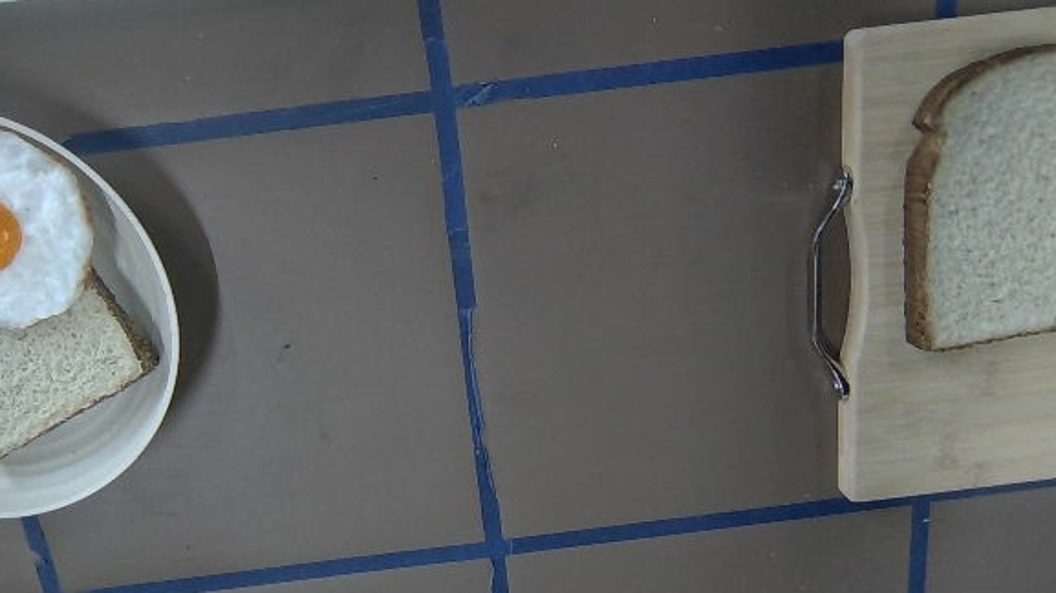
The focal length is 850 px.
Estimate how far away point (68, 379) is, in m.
0.411
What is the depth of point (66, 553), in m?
0.461
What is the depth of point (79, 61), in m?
0.386
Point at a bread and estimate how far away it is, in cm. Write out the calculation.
Location: (987, 180)
Opposite edges: (987, 59), (987, 341)
Size in pixels = 341 − 59 = 282 px
Physical size ≈ 13.1 cm
Depth = focal length × physical size ÷ size in pixels = 850 × 13.1 ÷ 282 = 39.5 cm
